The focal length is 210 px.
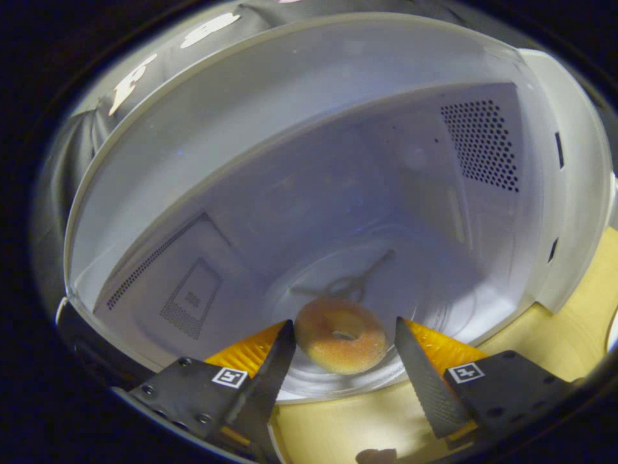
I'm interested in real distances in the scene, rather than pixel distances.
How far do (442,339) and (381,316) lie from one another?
8.9 centimetres

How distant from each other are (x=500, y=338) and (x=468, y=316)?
0.07m

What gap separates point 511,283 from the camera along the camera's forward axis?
94 mm

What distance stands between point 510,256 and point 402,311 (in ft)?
0.37

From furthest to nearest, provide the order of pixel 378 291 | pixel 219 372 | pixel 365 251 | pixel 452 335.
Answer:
1. pixel 365 251
2. pixel 378 291
3. pixel 452 335
4. pixel 219 372

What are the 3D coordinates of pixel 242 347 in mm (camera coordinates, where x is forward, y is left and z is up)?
(100, 43, -75)

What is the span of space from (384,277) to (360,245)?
0.07 meters

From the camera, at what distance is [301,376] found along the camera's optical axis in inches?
5.69

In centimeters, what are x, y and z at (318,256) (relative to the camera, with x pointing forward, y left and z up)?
(29.7, -1.4, -4.0)

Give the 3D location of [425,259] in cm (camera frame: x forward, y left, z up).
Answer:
(19.7, -12.5, -3.4)

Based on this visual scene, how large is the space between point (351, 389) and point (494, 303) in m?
0.15

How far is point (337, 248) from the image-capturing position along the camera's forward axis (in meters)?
0.29

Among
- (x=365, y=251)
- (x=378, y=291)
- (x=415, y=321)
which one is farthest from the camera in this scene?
(x=365, y=251)

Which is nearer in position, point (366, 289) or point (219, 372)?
point (219, 372)

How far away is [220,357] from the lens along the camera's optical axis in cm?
8.6

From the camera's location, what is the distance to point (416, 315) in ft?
0.49

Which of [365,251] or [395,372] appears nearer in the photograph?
[395,372]

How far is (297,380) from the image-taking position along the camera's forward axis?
0.14 m

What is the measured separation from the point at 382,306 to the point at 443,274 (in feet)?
0.23

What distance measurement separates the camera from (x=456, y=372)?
50mm

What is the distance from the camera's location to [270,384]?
0.08m

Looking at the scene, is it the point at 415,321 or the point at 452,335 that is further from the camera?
the point at 415,321

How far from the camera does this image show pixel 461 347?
7.2 centimetres
